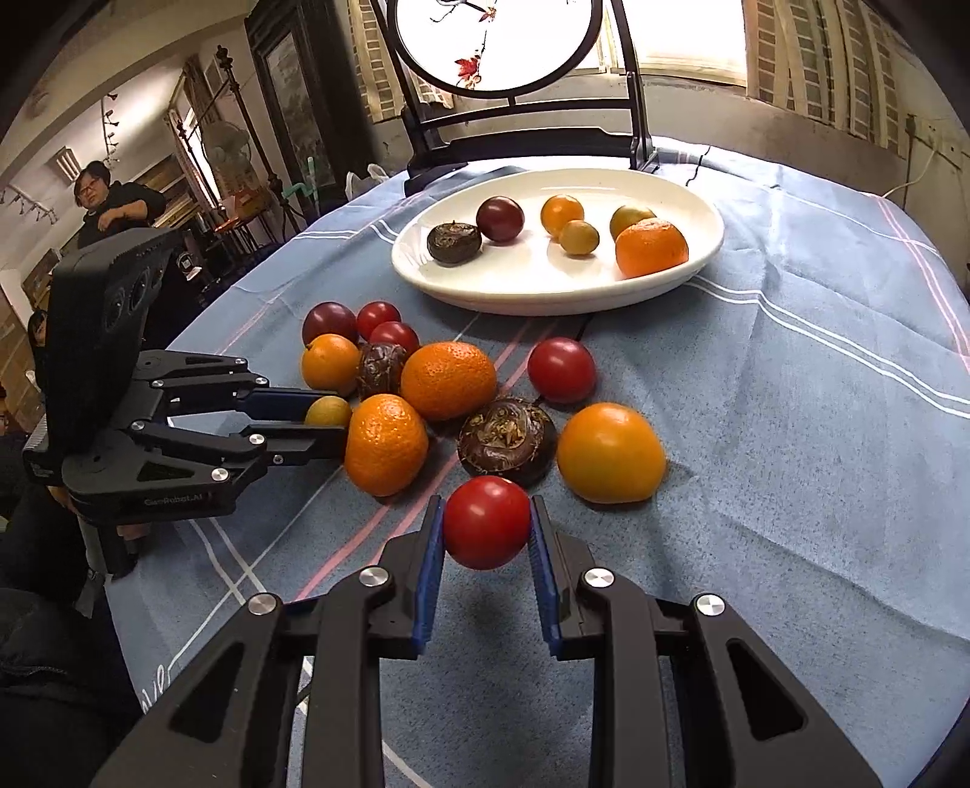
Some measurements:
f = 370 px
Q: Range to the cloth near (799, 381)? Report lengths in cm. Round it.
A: 15 centimetres
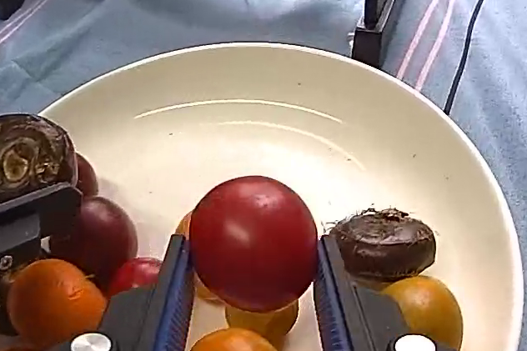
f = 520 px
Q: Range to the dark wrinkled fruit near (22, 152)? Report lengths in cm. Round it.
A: 16 centimetres
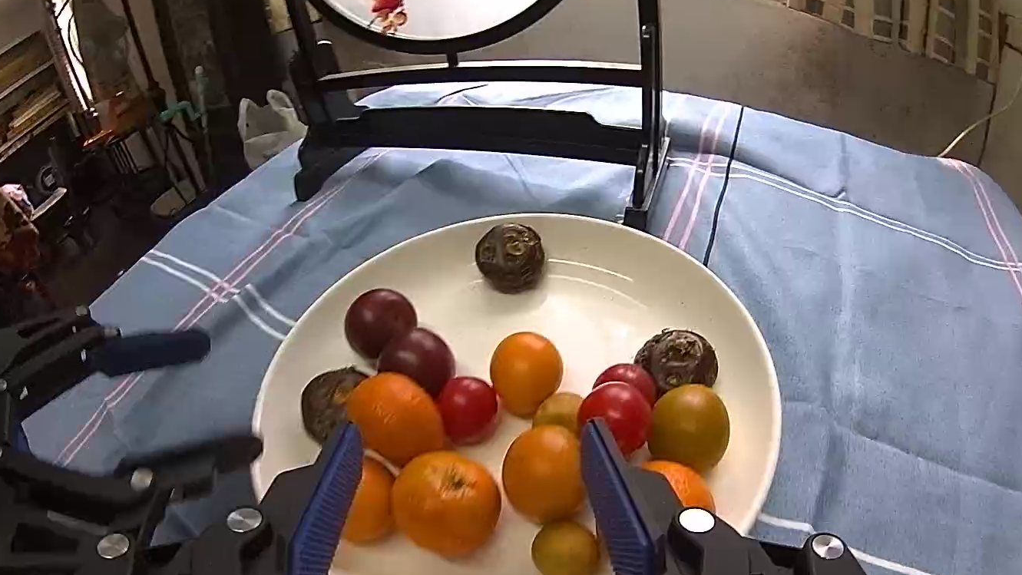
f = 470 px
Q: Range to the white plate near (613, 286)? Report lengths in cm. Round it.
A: 27 centimetres
